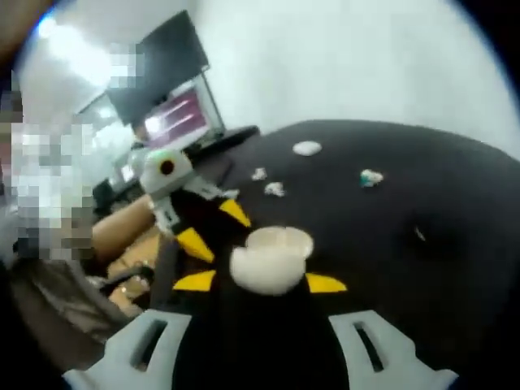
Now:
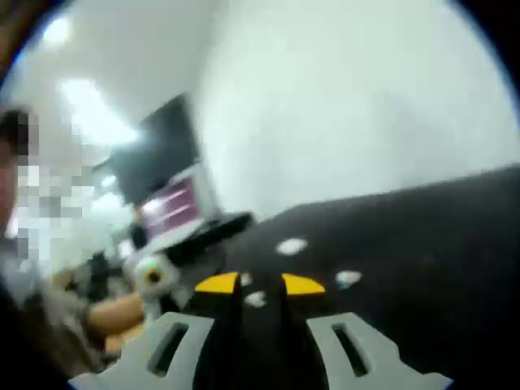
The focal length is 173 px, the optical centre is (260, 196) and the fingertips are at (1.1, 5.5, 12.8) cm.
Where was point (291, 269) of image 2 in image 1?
[309, 167]
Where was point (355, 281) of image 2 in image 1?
[378, 181]
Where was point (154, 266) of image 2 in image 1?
[165, 156]
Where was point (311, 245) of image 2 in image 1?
[328, 149]
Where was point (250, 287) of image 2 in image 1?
[266, 179]
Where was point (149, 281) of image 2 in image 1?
[160, 173]
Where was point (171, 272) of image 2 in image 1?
[184, 162]
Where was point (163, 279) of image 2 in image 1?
[176, 169]
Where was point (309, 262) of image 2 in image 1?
[328, 161]
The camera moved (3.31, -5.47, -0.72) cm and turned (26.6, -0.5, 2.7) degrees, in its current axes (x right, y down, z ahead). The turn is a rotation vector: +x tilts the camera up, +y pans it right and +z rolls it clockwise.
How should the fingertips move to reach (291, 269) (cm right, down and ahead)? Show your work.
In image 1: (309, 167)
Lens distortion: too large to triangulate
Depth ≈ 30.0 cm
Right of the camera ≈ 5.8 cm
Down from the camera ≈ 13.7 cm
From the fingertips = (right, down, depth) − fingertips = (5.8, 13.7, 30.0) − (1.1, 5.5, 12.8) = (4.7, 8.2, 17.2) cm
Between the fingers? no
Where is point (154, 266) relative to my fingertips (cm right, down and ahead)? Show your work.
In image 1: (165, 156)
Lens distortion: too large to triangulate
Depth ≈ 21.4 cm
Right of the camera ≈ -16.3 cm
Down from the camera ≈ 10.9 cm
From the fingertips = (right, down, depth) − fingertips = (-16.3, 10.9, 21.4) − (1.1, 5.5, 12.8) = (-17.4, 5.4, 8.6) cm
Between the fingers? no
